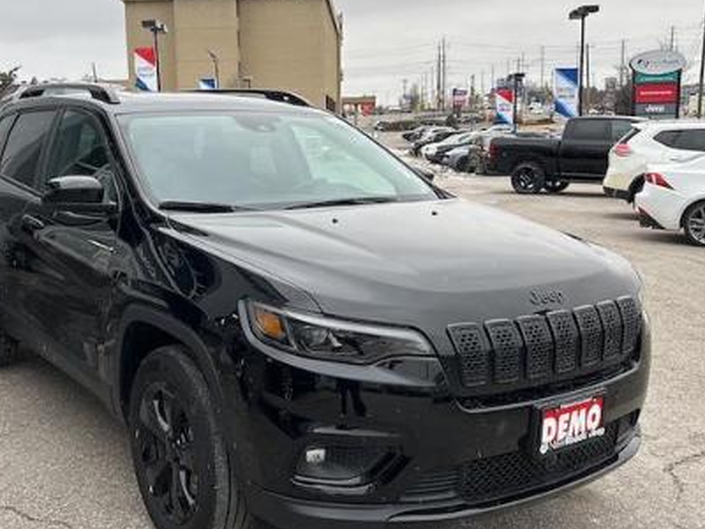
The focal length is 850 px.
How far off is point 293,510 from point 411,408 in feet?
1.71

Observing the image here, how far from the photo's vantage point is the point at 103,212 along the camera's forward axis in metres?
3.71

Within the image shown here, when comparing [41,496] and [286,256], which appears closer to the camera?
[286,256]

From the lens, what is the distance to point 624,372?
128 inches

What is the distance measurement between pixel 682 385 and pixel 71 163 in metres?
4.00

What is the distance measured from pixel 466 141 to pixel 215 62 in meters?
21.2

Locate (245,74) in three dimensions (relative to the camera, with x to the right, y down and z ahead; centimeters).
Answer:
(-681, -1208, 5365)

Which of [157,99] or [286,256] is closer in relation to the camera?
[286,256]

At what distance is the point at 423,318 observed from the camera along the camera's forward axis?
2.79 metres

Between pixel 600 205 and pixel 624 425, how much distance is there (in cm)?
1513

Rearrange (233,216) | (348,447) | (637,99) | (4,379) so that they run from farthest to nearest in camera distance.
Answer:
(637,99)
(4,379)
(233,216)
(348,447)

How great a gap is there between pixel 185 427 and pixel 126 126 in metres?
1.63

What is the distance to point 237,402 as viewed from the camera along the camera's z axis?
9.30 ft

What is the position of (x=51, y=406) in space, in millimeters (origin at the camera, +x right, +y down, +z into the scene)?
(-1747, 825, 4833)

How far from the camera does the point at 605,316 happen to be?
10.4ft

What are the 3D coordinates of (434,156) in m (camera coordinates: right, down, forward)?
(3.40, -4.54, 35.80)

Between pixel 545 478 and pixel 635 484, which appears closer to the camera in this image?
pixel 545 478

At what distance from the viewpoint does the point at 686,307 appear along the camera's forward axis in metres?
7.88

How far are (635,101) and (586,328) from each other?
28601 millimetres

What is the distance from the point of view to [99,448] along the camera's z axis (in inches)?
167

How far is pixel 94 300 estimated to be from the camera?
3707 millimetres

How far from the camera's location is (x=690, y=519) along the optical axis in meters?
3.71

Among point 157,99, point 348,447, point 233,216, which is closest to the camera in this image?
point 348,447
